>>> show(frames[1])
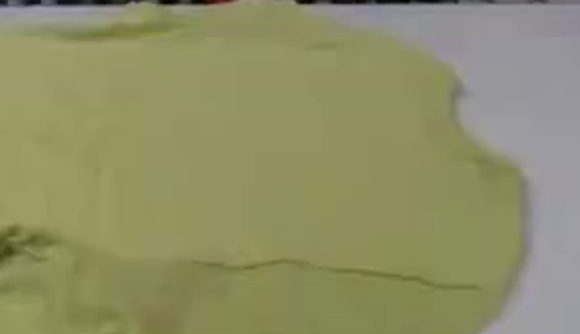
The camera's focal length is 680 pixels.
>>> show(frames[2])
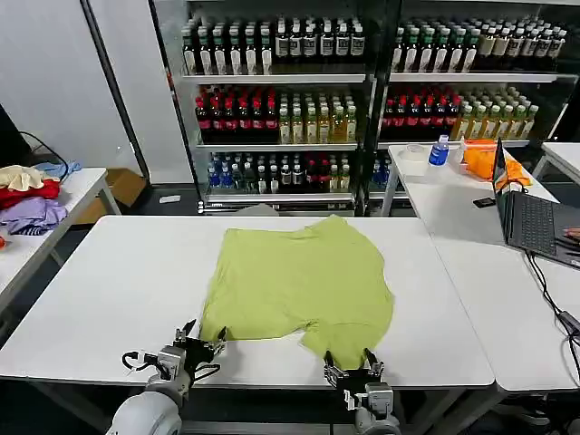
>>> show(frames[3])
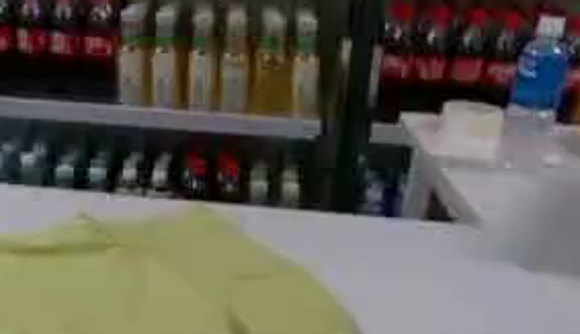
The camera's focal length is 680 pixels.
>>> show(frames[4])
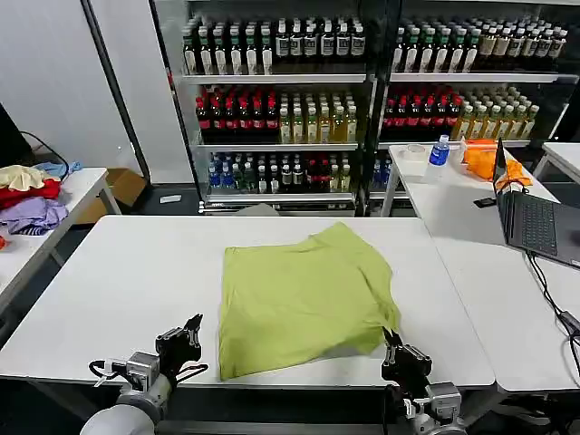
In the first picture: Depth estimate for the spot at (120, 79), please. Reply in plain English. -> That's 49.5 cm.
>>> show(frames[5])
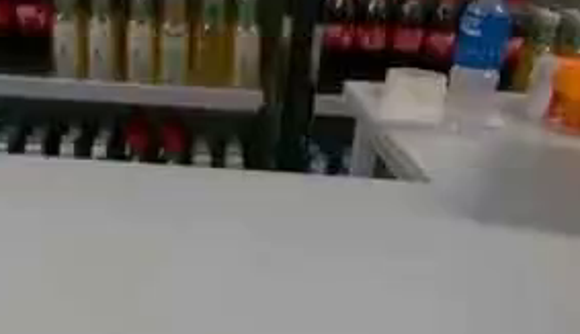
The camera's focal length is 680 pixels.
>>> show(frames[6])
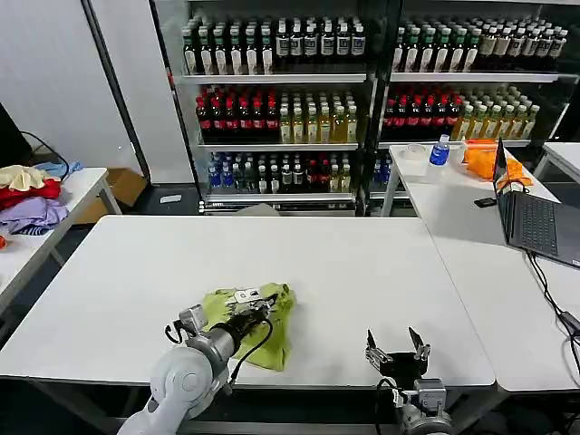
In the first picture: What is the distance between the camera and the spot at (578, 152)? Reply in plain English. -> The depth is 41.6 cm.
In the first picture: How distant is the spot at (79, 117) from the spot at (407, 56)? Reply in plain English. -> ~25.2 cm
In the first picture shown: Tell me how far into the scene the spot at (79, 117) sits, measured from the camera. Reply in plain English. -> 43.4 cm from the camera.
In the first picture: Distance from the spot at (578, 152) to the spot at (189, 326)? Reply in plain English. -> Straight line: 26.7 cm.
